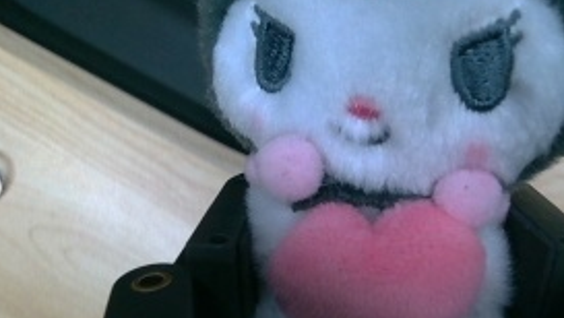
Measured from the camera, the small plush doll at (385, 147) is 3.0 inches away.
A straight line from pixel (354, 69) to pixel (449, 77) would be 0.6 inches long.
The distance between the lens and pixel (7, 269) is 9.9 inches.
